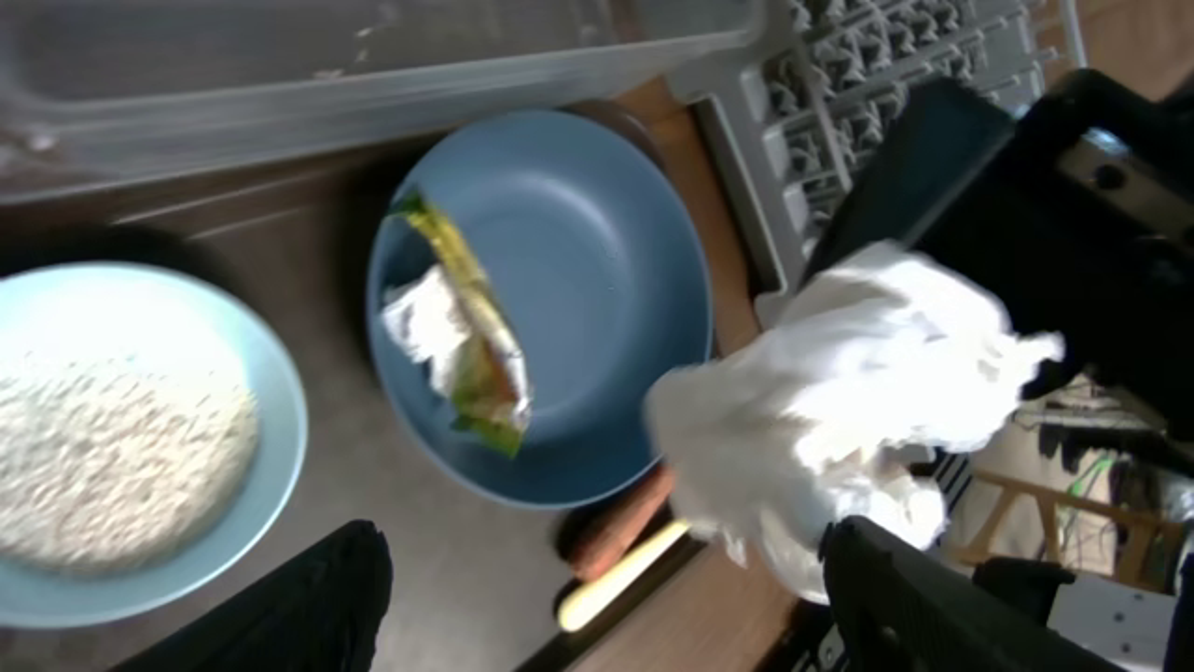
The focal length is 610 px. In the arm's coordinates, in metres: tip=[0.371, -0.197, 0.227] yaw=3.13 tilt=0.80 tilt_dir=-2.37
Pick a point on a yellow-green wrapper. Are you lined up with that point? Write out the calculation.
Yellow-green wrapper: pixel (459, 335)
Going straight down, the gripper lands at: (308, 436)
Gap right in the picture: about 0.060 m
Gap up in the picture: about 0.049 m
Picture right, in the arm's axes = (cos(yaw), sin(yaw)) = (cos(3.13), sin(3.13)) = (-1.000, 0.012)
Picture up, in the arm's axes = (-sin(yaw), cos(yaw)) = (-0.012, -1.000)
Move = gap right * picture right + gap up * picture up = 0.060 * (-1.000, 0.012) + 0.049 * (-0.012, -1.000) = (-0.061, -0.048) m
Goal = tip + move = (0.371, -0.197) + (-0.061, -0.048) = (0.310, -0.245) m
Distance to move = sqrt((-0.061)^2 + (-0.048)^2) = 0.078 m
Lined up (within 0.02 m)? 0.078 >= 0.02, so no
